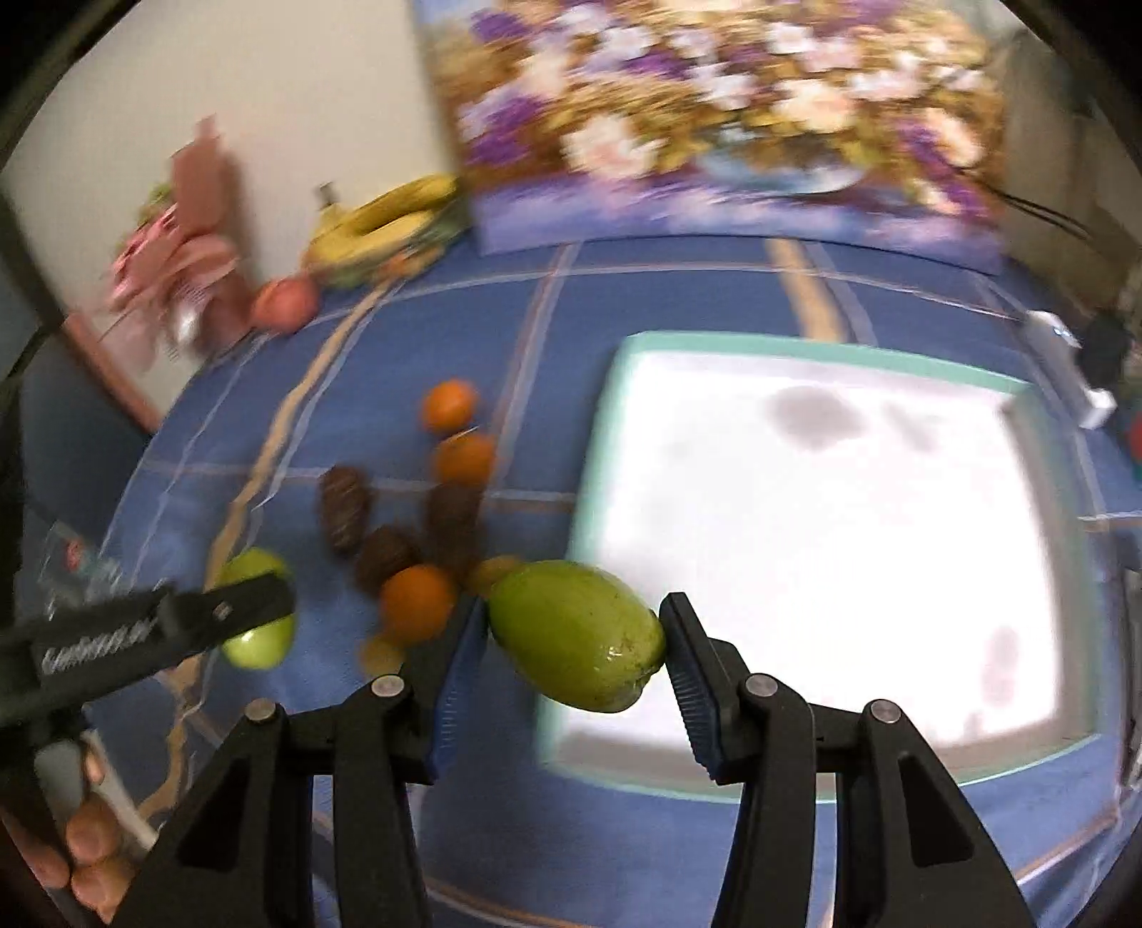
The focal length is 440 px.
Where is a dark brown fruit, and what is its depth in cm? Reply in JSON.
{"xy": [390, 549], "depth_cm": 21.0}
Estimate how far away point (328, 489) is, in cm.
24.1
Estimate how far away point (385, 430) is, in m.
0.292
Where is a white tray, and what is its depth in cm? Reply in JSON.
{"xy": [854, 513], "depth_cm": 18.9}
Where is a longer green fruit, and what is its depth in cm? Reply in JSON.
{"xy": [572, 626], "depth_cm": 9.6}
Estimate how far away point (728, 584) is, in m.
0.188
